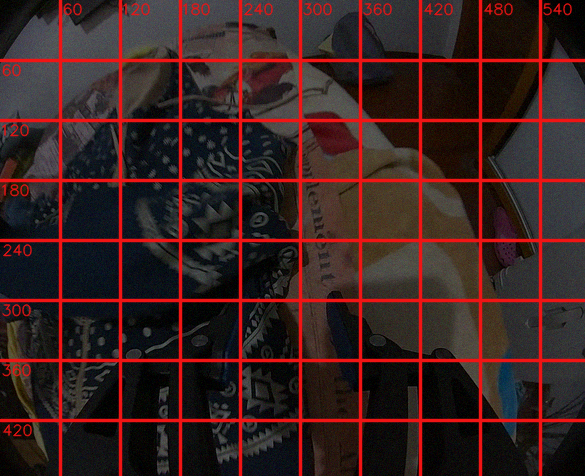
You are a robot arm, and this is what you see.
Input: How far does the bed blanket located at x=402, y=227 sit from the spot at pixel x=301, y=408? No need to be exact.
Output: 146mm or so.
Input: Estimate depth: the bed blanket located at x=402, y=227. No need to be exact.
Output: It's roughly 150mm from the lens.
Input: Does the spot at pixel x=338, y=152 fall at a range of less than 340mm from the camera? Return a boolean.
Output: True
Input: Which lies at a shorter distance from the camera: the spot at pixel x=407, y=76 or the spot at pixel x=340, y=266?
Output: The spot at pixel x=340, y=266, it seems.
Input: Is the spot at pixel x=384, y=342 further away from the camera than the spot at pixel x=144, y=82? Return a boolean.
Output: False
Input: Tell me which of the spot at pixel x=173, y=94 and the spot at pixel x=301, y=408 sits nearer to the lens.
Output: That would be the spot at pixel x=301, y=408.
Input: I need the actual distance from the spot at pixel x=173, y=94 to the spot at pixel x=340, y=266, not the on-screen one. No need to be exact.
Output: Around 340mm, point to point.
